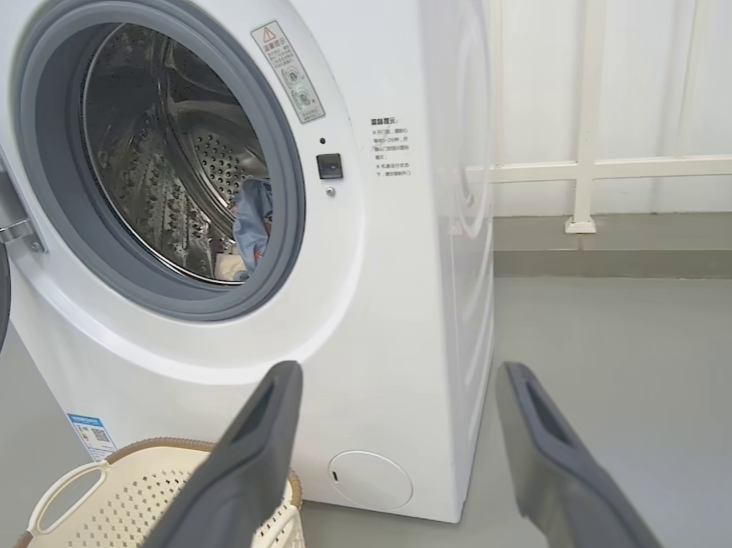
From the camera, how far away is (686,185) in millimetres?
1168

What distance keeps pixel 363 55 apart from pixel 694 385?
2.430 ft

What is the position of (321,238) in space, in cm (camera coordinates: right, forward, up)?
(-4.1, 46.1, 3.3)

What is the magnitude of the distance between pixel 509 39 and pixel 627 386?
76.7 centimetres

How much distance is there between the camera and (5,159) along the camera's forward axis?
53.0 cm

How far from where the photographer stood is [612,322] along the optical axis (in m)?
0.968

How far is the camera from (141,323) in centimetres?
58.9

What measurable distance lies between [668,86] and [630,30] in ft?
0.482

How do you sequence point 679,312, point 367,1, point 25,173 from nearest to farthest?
point 367,1, point 25,173, point 679,312

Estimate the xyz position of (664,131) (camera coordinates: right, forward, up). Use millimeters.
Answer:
(670, 1088, 322)

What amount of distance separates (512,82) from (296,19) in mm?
869

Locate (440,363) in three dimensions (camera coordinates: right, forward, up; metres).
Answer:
(0.070, 0.461, -0.085)

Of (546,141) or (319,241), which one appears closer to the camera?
(319,241)

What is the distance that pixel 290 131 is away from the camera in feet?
1.396

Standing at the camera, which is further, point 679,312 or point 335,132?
point 679,312

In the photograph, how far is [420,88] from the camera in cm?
35.8

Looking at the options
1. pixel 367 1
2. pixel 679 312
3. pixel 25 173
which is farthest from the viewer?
pixel 679 312

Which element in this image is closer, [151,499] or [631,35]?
[151,499]

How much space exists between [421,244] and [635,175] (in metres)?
0.928

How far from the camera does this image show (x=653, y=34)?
1015 mm

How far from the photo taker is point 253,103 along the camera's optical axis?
41.6 cm

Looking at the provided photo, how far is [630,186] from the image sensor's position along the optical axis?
120.6cm

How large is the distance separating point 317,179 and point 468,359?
0.283 meters
